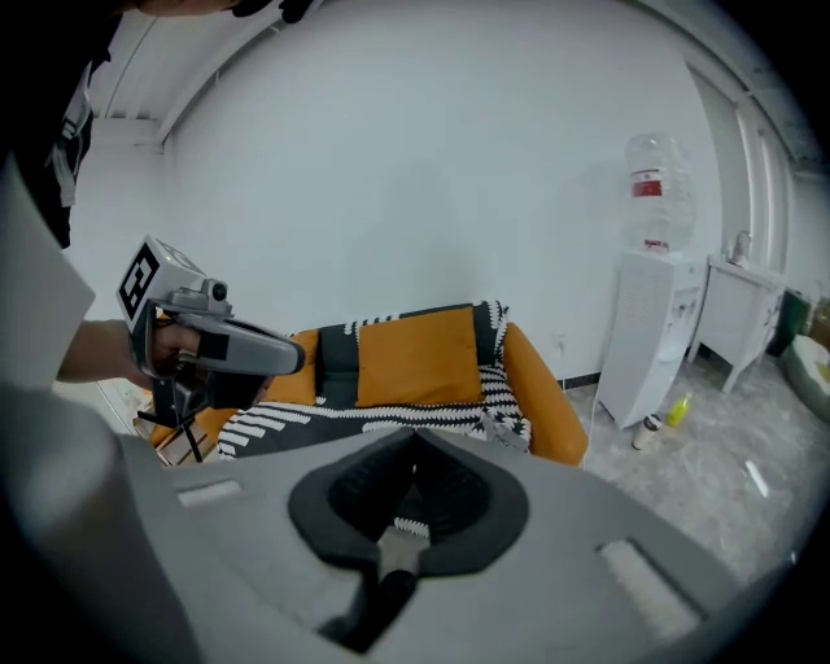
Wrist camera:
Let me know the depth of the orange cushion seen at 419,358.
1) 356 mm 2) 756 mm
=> 2
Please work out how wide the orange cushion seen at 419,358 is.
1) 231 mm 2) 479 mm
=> 2
